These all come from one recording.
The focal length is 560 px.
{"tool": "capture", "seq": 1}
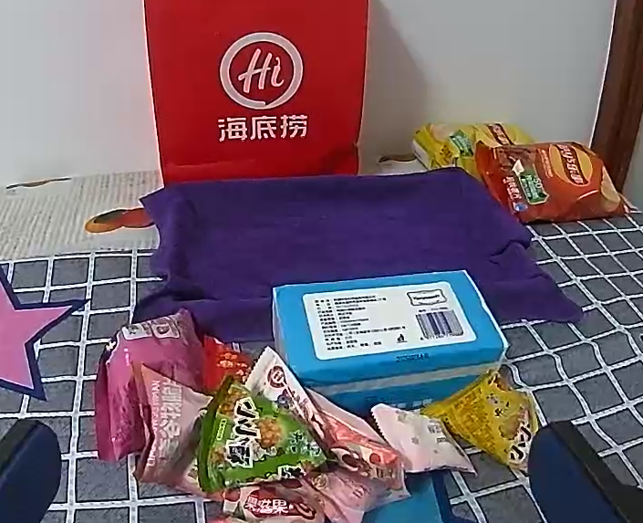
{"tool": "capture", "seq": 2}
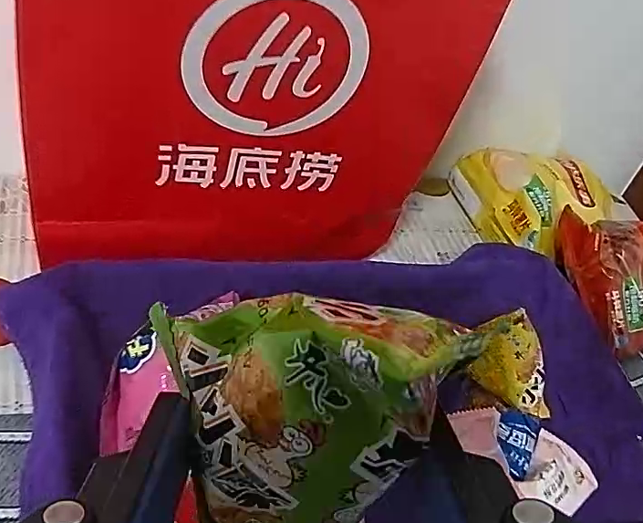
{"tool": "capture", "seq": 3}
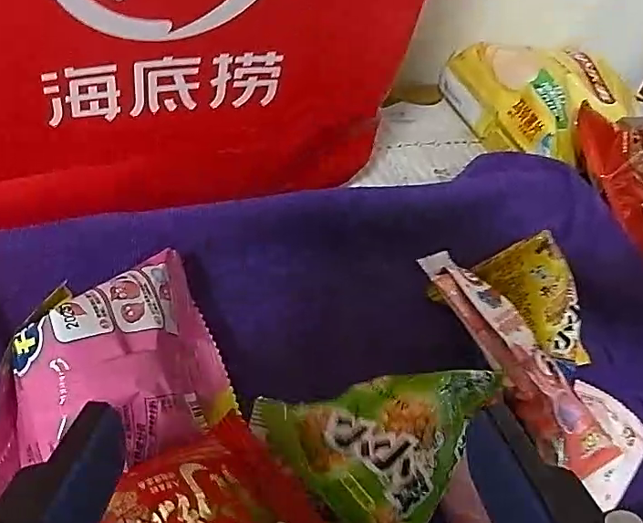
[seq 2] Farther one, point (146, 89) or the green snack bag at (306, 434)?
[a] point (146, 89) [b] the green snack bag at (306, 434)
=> a
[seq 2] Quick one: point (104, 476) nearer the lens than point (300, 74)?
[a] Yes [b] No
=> a
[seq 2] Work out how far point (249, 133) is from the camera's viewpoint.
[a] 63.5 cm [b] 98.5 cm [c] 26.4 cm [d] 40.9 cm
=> c
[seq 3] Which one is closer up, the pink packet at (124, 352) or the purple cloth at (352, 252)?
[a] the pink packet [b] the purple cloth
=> a
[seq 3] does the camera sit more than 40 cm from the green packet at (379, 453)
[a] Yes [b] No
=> b
